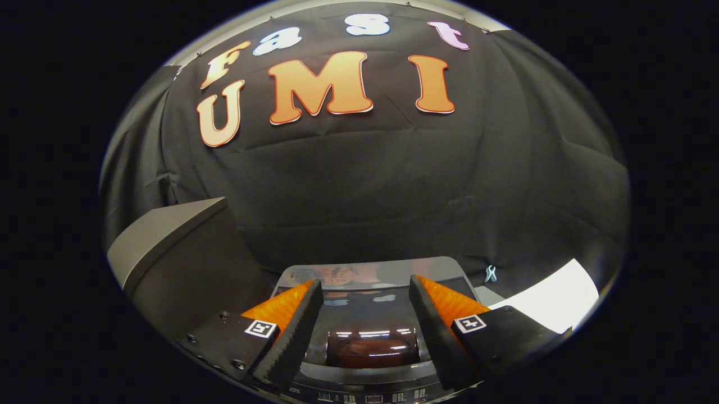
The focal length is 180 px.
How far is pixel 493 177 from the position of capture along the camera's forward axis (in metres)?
0.626

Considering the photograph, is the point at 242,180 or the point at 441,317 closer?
the point at 441,317

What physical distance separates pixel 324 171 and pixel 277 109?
332mm

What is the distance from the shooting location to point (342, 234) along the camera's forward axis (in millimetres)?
694

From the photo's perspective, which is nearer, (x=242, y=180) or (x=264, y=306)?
(x=264, y=306)

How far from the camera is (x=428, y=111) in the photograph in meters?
0.535

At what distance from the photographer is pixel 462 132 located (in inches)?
22.12

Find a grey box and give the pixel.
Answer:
(168, 247)

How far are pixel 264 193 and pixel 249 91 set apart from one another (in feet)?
1.641

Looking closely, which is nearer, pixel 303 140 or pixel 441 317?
pixel 441 317

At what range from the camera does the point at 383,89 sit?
1.650ft

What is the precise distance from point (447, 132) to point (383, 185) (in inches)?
13.11

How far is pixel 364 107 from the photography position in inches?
20.83

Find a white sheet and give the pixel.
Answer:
[553, 300]

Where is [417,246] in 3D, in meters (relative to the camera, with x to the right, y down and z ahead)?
(0.222, 0.203, 0.729)

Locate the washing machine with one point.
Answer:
(365, 370)

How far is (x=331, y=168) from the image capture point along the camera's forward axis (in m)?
0.603

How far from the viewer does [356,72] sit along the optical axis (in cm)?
47.1

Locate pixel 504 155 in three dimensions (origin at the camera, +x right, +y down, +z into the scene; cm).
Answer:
(61.6, -24.6, 58.6)

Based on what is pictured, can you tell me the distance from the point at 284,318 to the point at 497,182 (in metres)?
0.863
